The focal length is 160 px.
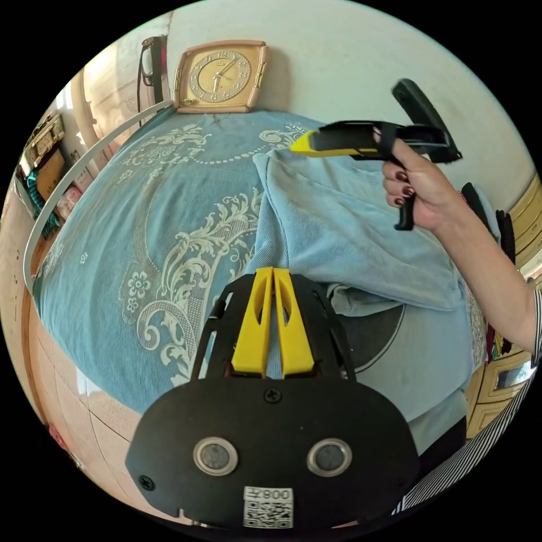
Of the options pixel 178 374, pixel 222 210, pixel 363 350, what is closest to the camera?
pixel 178 374

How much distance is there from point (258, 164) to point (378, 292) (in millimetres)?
350

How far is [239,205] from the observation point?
27.8 cm

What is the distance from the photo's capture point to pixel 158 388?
15.0cm

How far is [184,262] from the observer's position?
22.4cm

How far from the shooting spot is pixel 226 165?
0.322 m

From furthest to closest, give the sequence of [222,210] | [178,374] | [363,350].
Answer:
1. [222,210]
2. [363,350]
3. [178,374]

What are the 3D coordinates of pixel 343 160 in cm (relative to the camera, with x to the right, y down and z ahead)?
(22.3, -36.5, 39.2)

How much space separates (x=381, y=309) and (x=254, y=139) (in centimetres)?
56.6

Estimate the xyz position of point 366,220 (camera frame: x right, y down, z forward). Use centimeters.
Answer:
(21.1, -12.6, 30.9)

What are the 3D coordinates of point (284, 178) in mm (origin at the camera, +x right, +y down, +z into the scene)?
(24, -212, 306)

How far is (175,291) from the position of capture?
20.7cm

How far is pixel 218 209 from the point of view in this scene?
0.269 metres

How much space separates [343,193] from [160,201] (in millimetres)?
415

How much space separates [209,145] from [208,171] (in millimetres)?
157

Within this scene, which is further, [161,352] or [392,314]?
[392,314]

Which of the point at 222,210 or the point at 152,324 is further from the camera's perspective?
the point at 222,210

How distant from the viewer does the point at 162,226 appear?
239 mm

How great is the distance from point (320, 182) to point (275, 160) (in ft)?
0.393

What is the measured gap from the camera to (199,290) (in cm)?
21.3

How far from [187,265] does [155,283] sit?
5.9 centimetres

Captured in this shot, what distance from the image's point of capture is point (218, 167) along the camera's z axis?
314mm

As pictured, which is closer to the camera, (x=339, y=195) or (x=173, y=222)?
(x=173, y=222)
